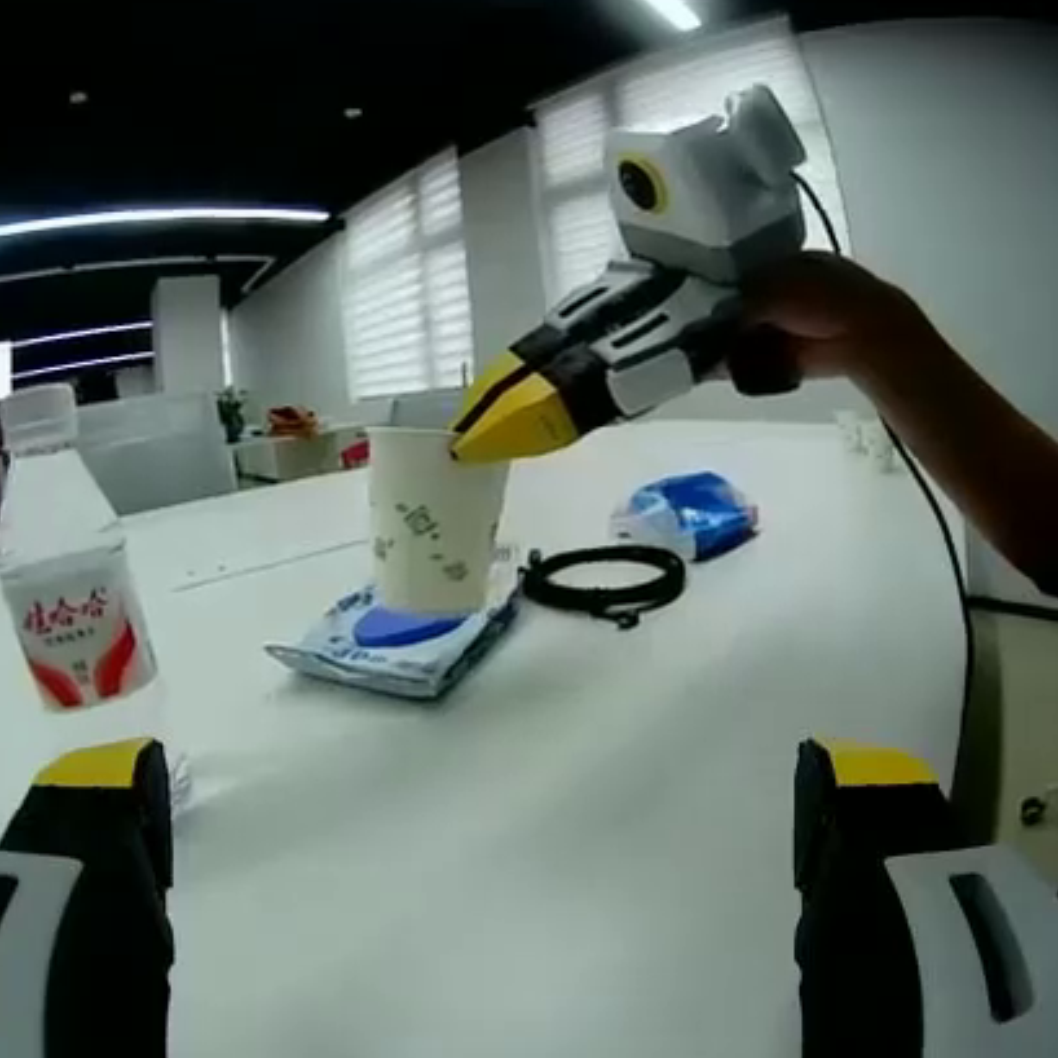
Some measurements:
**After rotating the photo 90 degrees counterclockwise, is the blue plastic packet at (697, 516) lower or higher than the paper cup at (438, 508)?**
higher

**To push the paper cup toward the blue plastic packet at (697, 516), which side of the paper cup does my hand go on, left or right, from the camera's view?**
left

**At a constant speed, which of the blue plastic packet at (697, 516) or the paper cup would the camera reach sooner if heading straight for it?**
the paper cup

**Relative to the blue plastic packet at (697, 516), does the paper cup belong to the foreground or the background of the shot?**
the foreground

